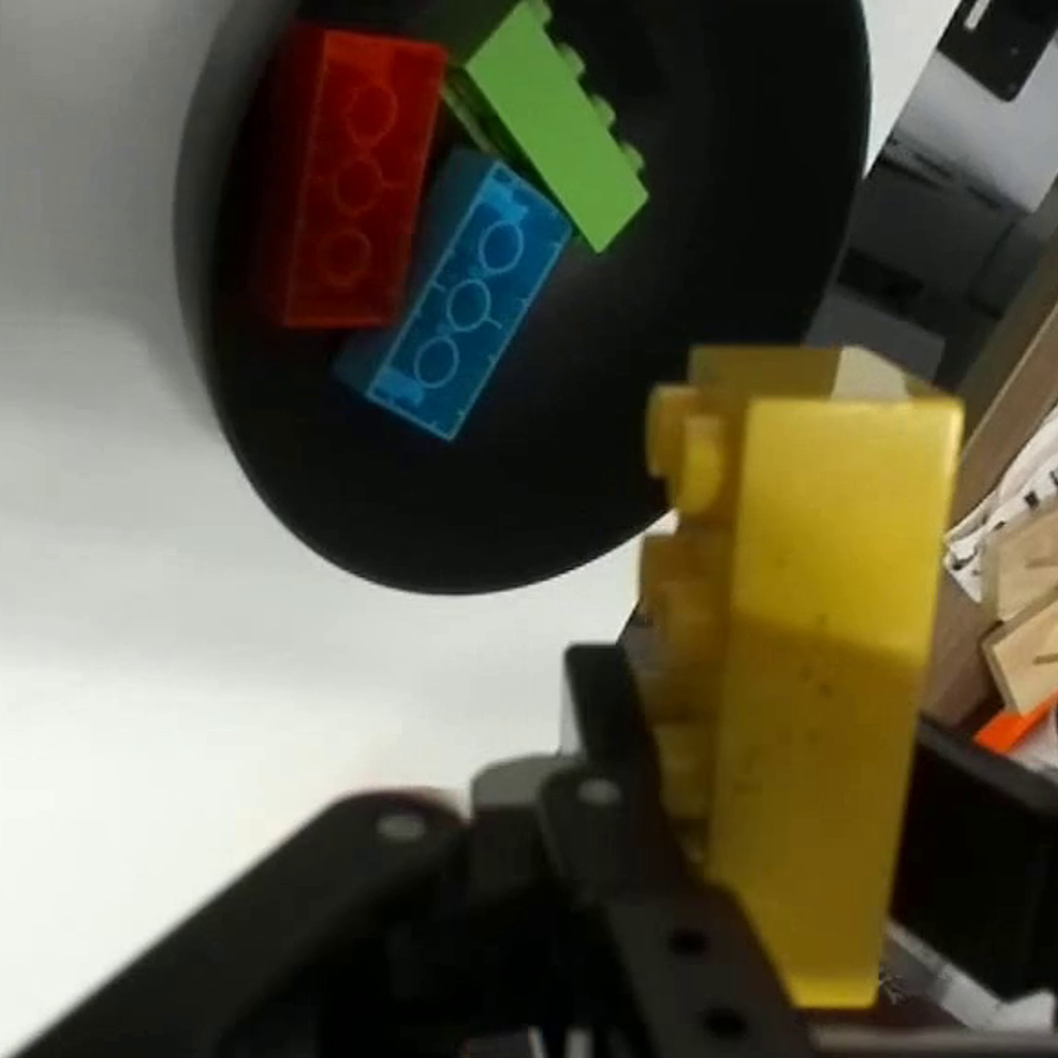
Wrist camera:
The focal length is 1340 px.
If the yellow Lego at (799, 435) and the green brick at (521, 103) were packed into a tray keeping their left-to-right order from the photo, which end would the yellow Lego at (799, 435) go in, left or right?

right

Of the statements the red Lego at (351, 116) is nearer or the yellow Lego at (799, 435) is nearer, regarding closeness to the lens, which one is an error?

the red Lego is nearer

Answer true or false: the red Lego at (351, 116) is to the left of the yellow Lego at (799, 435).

true

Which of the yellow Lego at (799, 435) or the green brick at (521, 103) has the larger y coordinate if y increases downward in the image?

the yellow Lego

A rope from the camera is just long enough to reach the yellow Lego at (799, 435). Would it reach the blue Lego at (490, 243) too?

no

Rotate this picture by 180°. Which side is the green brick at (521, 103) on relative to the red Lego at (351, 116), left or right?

left

